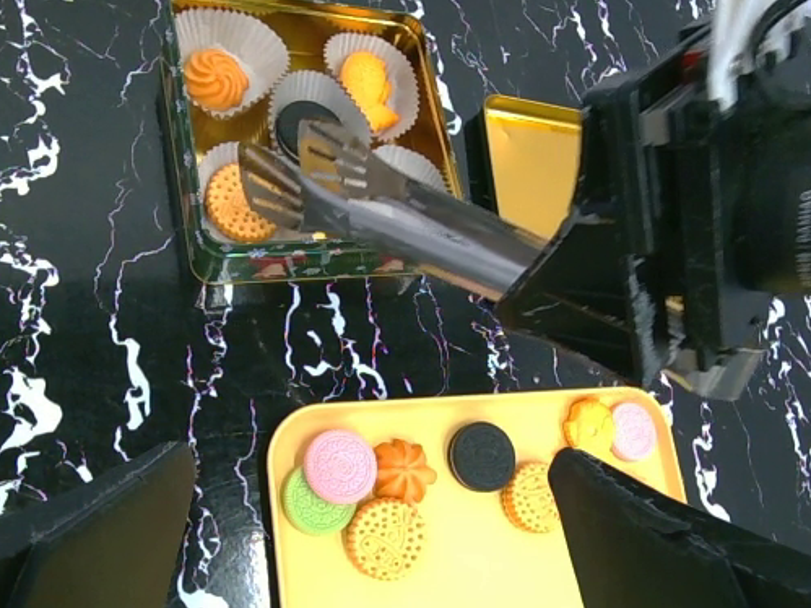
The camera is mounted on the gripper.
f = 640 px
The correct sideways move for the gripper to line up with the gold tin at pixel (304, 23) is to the left.
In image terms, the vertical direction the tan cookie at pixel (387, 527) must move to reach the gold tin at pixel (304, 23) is up.
